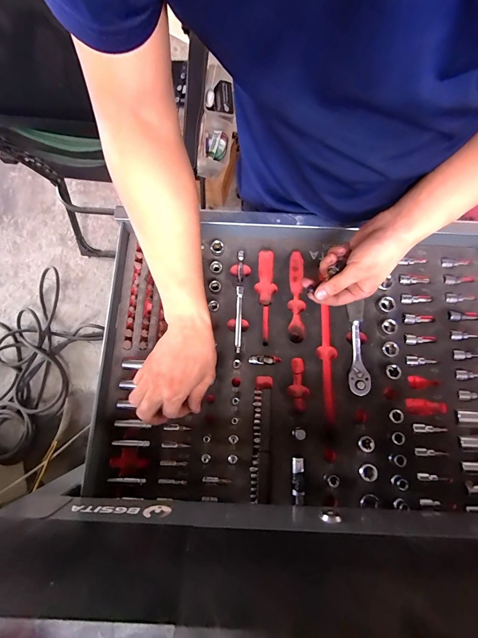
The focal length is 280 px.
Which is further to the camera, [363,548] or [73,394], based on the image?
[73,394]

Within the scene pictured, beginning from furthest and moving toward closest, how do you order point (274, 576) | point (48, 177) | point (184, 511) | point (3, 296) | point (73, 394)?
point (3, 296) → point (73, 394) → point (48, 177) → point (184, 511) → point (274, 576)

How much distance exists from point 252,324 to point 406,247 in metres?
0.215

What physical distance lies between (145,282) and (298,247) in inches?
9.62

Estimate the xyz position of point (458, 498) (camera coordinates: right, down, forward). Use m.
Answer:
(0.289, 0.237, 0.373)

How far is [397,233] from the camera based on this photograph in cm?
31.0

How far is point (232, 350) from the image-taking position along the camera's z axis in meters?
0.411

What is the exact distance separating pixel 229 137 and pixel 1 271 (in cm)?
128.3

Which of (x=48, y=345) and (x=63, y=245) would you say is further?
(x=63, y=245)

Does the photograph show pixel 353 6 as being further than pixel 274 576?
No

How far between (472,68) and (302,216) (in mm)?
228

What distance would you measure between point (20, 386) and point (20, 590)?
1.287 metres

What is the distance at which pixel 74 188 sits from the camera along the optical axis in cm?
148.1

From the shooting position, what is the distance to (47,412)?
3.925 feet

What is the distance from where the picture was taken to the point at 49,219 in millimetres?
1485

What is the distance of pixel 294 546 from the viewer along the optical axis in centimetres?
25.8

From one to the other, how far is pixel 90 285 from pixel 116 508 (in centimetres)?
122.6

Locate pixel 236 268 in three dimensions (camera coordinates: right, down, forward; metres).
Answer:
(-0.003, -0.080, 0.444)

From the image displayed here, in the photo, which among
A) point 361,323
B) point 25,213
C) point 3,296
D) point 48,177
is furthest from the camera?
point 25,213

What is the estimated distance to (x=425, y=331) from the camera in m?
0.424

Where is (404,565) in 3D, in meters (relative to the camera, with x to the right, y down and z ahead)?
(0.142, 0.212, 0.244)

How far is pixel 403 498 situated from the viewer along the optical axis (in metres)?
0.373

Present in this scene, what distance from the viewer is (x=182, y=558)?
23.2cm
